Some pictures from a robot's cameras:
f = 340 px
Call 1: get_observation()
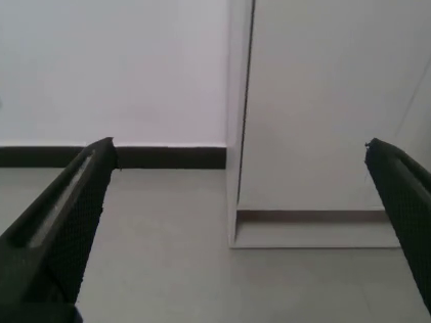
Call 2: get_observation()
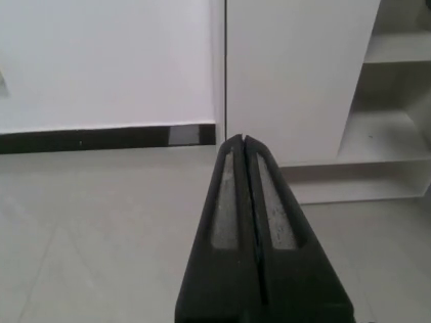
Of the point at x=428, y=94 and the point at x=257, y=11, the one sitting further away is the point at x=428, y=94.
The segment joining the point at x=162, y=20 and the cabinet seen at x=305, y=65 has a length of three hundred ninety-eight millimetres.
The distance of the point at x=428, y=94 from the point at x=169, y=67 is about six hundred fifty-nine millimetres.
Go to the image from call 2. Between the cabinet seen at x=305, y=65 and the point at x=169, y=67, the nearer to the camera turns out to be the cabinet seen at x=305, y=65.
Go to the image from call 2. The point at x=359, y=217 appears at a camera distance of eight hundred fifty-one millimetres.
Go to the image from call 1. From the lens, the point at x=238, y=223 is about seven hundred seventy-four millimetres away.
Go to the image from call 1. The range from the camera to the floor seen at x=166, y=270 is seven hundred twenty-seven millimetres.
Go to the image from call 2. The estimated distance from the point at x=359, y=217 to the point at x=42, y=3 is nine hundred thirty-seven millimetres.
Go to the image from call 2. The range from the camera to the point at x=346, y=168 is nine hundred twenty millimetres.
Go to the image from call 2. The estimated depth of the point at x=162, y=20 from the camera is eight hundred sixteen millimetres.
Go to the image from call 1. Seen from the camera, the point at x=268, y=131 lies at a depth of five hundred forty-one millimetres.
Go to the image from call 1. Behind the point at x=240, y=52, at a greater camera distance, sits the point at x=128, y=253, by two hundred ninety-eight millimetres.
